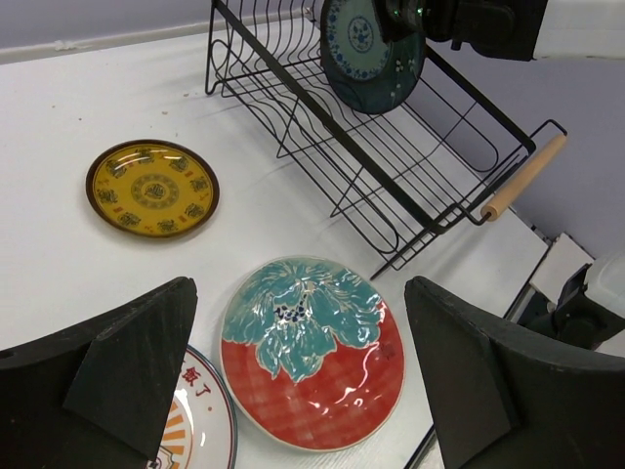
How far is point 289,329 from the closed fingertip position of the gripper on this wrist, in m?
0.295

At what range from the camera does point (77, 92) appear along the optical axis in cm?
51.1

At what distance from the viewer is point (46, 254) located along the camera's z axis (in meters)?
0.387

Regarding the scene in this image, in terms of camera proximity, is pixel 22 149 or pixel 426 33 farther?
pixel 22 149

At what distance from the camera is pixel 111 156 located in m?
0.463

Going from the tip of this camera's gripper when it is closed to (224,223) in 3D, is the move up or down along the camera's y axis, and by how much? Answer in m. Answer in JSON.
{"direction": "up", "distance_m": 0.038}

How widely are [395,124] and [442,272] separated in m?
0.320

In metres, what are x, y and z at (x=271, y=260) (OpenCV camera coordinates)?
(-0.051, 0.024, 0.448)

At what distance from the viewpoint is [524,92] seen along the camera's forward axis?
0.679m

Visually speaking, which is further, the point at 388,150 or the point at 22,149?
the point at 388,150

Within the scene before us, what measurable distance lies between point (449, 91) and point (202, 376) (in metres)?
0.698

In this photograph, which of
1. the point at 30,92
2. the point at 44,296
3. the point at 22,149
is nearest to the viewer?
the point at 44,296

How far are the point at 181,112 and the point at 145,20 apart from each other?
0.680 feet

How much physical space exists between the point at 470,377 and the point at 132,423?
8.6 cm

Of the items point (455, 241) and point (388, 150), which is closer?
point (455, 241)

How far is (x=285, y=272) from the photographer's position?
45.5cm

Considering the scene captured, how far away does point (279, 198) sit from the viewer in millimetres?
539

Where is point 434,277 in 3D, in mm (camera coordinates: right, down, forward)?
(177, 55, 569)

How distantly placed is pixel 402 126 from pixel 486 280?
33.8 centimetres

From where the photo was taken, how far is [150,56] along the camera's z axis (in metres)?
0.601

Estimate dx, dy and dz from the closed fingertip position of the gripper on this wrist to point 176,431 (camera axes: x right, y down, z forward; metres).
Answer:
(-0.120, 0.157, 0.195)

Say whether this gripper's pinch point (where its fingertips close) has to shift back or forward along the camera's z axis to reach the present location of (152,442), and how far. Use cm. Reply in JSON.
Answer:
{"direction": "back", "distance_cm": 3.9}

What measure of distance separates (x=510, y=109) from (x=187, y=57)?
0.585 meters

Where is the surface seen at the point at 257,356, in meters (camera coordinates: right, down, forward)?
(-0.061, 0.121, 0.399)

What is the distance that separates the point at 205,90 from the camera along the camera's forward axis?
60.2 centimetres

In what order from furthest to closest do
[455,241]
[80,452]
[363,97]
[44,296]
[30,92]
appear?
[363,97]
[455,241]
[30,92]
[44,296]
[80,452]

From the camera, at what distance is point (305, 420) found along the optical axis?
378 millimetres
